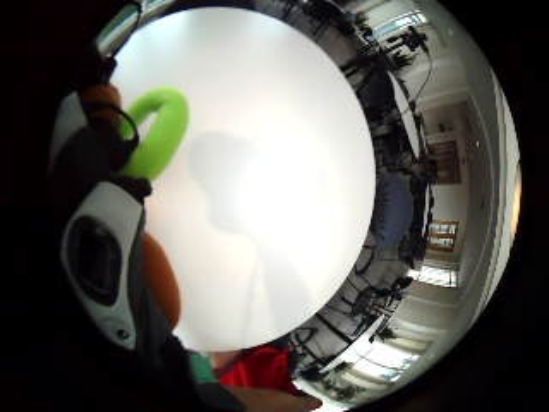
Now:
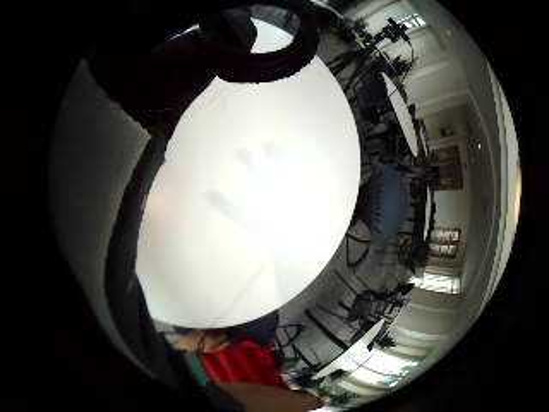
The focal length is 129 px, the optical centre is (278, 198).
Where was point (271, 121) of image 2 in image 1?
[301, 157]
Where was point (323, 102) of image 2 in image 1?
[348, 124]
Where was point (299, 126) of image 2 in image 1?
[328, 159]
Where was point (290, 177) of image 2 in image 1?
[319, 219]
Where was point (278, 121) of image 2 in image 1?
[308, 156]
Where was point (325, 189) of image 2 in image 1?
[347, 222]
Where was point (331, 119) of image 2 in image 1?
[356, 144]
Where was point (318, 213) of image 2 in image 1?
[340, 246]
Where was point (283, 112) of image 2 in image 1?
[313, 143]
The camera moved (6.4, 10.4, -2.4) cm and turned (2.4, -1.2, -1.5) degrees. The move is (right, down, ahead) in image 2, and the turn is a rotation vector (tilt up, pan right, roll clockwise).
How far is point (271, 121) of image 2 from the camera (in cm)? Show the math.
Match in image 1: (301, 157)
Lens distortion: too large to triangulate
Estimated depth ≈ 25.8 cm
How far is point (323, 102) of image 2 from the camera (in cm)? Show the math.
Match in image 1: (348, 124)
Lens distortion: too large to triangulate
Estimated depth ≈ 30.8 cm
